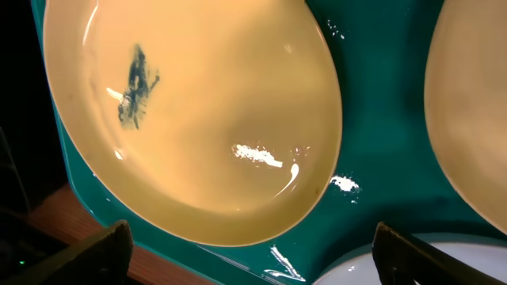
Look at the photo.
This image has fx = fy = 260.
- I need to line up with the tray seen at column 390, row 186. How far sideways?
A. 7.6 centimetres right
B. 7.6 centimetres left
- A.
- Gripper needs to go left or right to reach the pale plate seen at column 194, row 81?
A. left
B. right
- A.
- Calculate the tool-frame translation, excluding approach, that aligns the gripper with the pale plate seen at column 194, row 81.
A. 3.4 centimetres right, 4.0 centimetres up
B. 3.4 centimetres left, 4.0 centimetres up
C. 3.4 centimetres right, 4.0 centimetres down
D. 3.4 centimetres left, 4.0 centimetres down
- B.
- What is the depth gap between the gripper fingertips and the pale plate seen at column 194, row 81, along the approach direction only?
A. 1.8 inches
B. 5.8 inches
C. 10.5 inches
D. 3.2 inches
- D.
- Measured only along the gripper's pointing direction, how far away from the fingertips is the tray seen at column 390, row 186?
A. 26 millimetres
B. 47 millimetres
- B.
